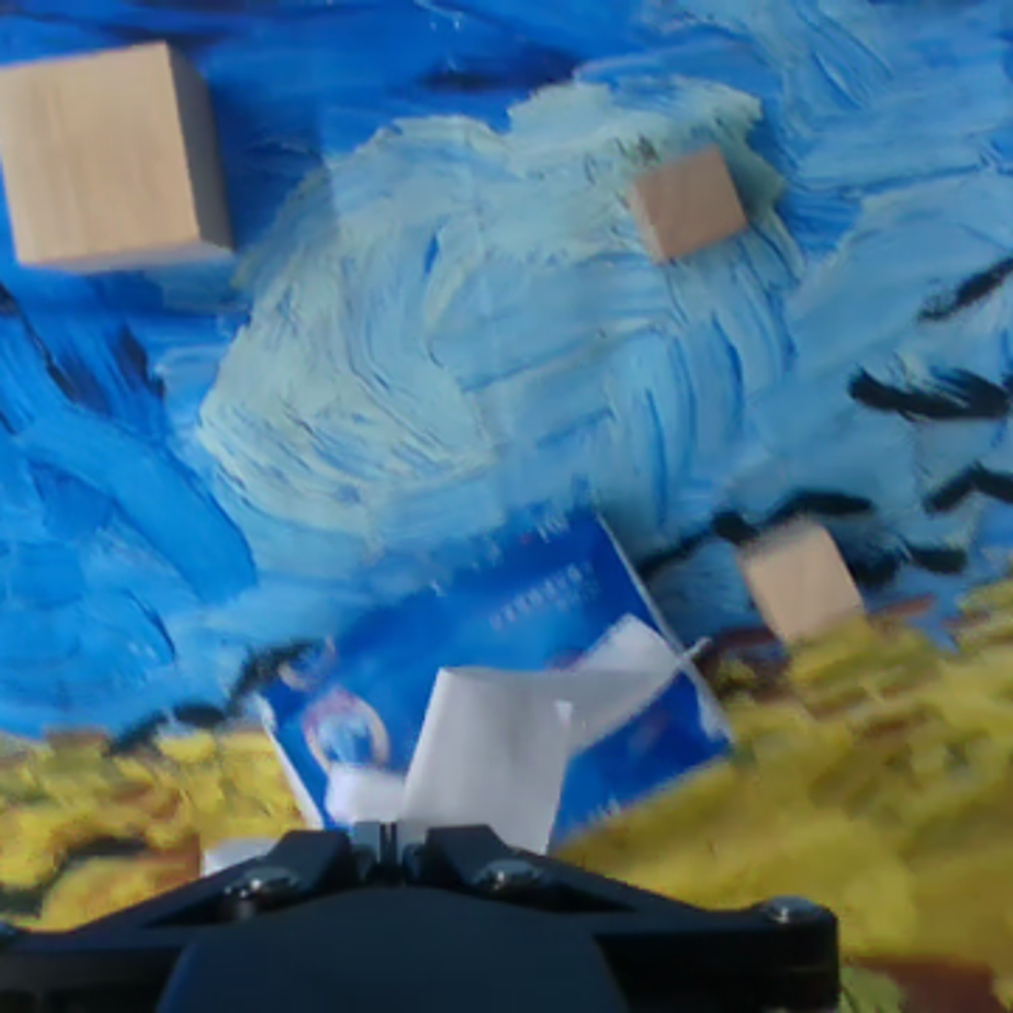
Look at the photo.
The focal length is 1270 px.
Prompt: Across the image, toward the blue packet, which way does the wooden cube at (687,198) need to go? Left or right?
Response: left

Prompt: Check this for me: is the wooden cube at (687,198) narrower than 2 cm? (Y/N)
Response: N

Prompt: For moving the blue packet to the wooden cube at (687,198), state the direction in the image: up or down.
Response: up

